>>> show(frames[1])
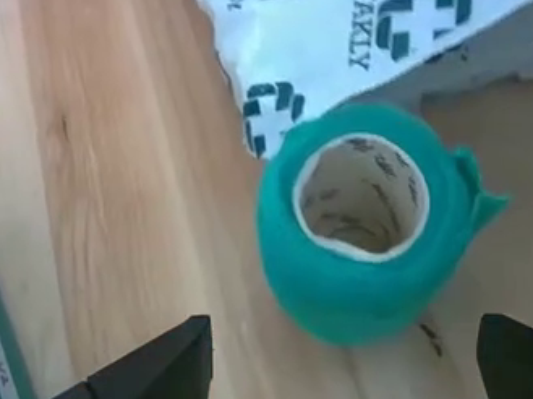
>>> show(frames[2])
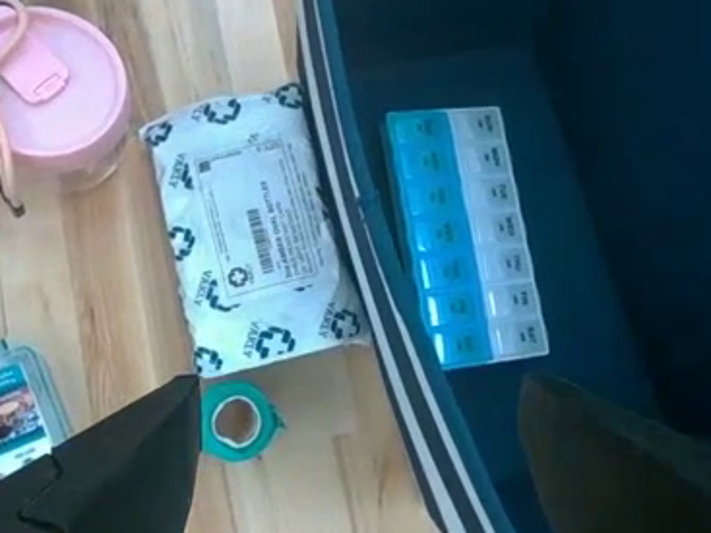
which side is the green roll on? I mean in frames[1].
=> right
